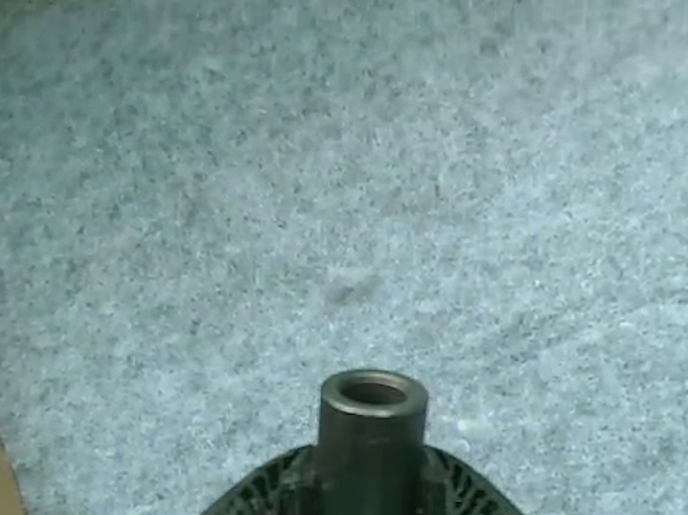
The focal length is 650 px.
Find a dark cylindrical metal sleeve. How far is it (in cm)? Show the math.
Location: (372, 411)
Endpoints: (317, 474), (415, 486)
Apparent size = √((415 − 317)² + (486 − 474)²) = 99 px
Actual size ≈ 1.7 cm
Depth = focal length × actual size ÷ apparent size = 650 × 1.7 ÷ 99 = 11.2 cm
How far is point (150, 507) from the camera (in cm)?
20.2
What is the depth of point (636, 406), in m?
0.182
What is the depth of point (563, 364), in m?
0.188
